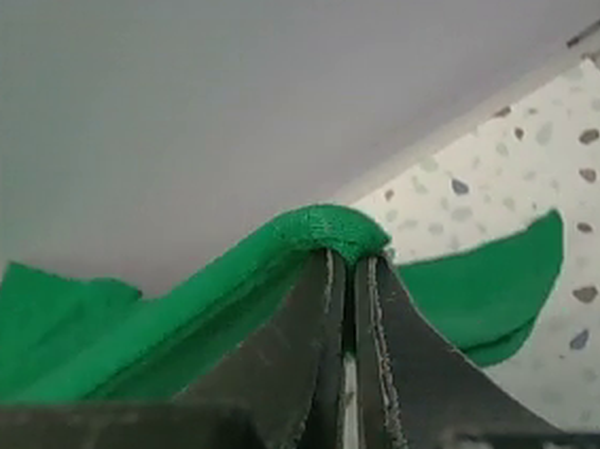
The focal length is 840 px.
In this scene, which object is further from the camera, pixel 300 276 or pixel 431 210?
pixel 431 210

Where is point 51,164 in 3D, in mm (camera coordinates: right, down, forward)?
(-205, -51, 705)

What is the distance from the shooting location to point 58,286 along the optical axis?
80.7 cm

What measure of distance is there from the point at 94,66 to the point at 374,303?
57.2 cm

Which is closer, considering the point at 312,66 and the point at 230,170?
the point at 312,66

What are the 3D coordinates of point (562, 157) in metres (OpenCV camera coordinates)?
(0.233, -0.059, 0.723)

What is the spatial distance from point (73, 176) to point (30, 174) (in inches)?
1.36

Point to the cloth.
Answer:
(151,314)

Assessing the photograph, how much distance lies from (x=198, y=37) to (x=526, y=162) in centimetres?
31.0

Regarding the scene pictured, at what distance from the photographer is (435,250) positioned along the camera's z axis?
2.438ft

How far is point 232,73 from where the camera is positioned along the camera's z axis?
69.1 centimetres

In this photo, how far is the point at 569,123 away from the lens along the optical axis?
736 millimetres

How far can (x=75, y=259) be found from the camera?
79.8 cm

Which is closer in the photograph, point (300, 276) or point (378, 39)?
point (300, 276)

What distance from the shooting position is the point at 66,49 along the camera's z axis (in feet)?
2.059

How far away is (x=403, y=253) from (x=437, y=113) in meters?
0.145

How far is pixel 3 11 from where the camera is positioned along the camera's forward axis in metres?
0.590

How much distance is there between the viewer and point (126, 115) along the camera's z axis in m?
0.691
